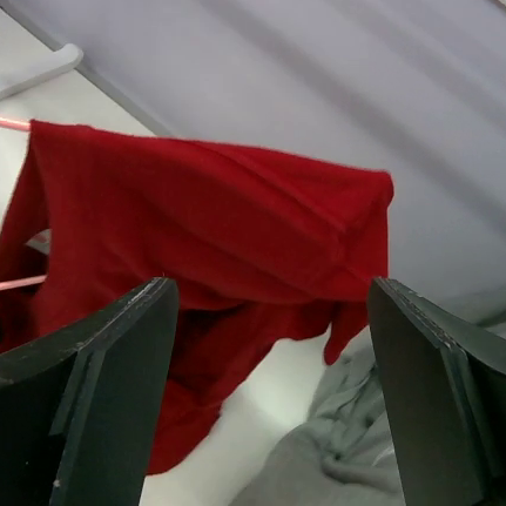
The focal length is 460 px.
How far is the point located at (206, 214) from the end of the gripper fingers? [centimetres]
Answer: ~8.6 centimetres
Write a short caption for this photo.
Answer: A piece of red fabric hangs in front of a gripper, with grey cloth lying nearby.
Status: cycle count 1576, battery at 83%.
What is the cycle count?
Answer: The cycle count is 1576.
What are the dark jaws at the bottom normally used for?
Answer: Gripping and holding things
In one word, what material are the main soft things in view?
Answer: Fabric
